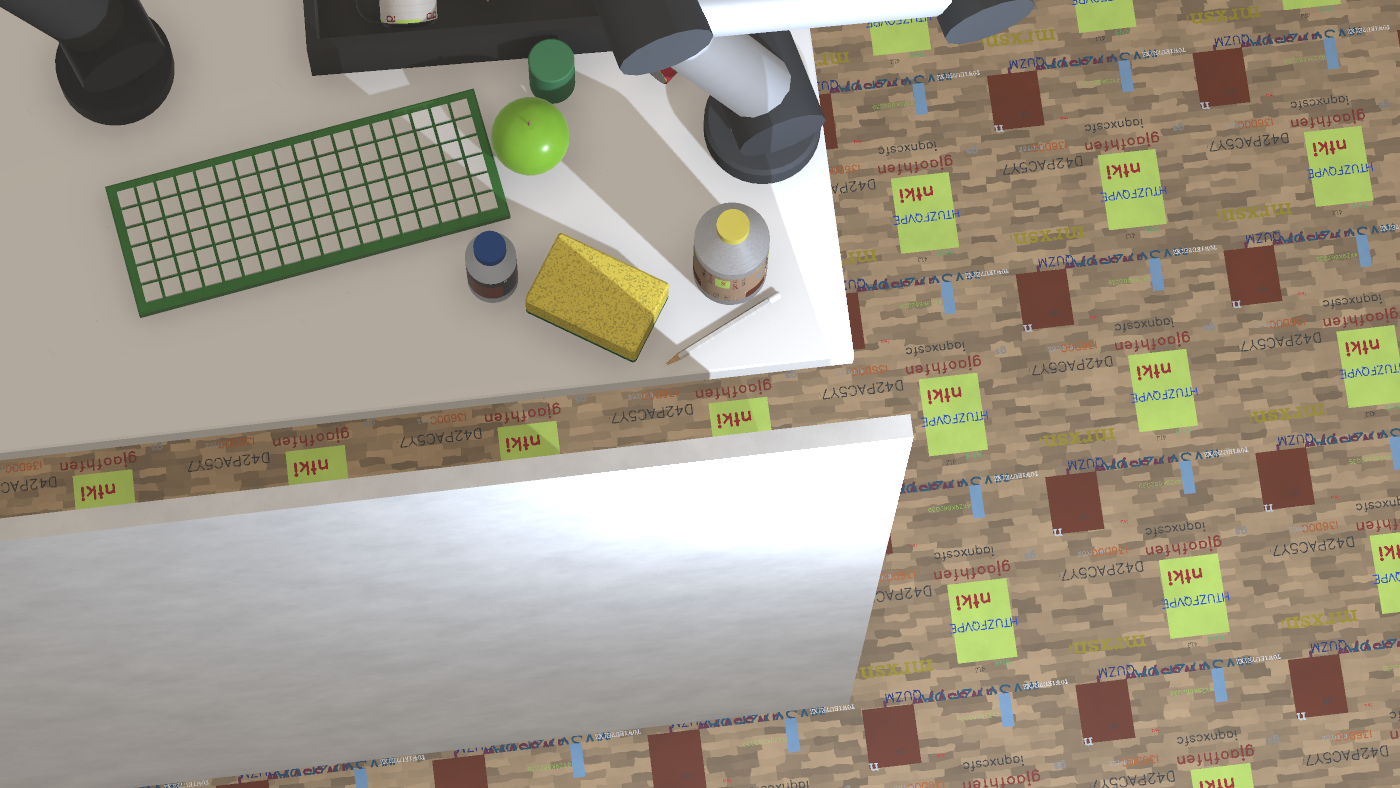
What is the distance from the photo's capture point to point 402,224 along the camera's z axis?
14.063 feet

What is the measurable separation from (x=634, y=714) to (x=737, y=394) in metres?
0.404

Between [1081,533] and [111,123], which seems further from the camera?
[1081,533]

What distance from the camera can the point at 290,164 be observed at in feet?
14.118

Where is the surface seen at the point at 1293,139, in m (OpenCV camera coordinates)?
(0.672, -0.288, 5.195)

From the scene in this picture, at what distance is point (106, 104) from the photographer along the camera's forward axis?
4.293 metres

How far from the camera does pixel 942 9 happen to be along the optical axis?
3.986m

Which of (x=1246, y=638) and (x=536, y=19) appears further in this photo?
(x=1246, y=638)

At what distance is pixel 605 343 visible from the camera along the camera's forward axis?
425.3 centimetres

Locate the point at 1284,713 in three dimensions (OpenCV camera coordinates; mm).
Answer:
(640, 350, 5025)

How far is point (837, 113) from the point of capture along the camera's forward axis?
519.5 cm

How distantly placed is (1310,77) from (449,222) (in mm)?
1324

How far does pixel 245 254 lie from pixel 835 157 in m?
1.081

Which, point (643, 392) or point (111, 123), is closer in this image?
point (111, 123)

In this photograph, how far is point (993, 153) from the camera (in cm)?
518.5

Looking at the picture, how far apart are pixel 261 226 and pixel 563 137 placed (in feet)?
0.965

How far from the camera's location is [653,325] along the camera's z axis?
427.7 cm

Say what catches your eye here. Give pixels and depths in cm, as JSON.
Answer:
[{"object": "bottle", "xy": [491, 267], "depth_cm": 420.2}, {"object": "sponge", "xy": [597, 297], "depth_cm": 424.8}]
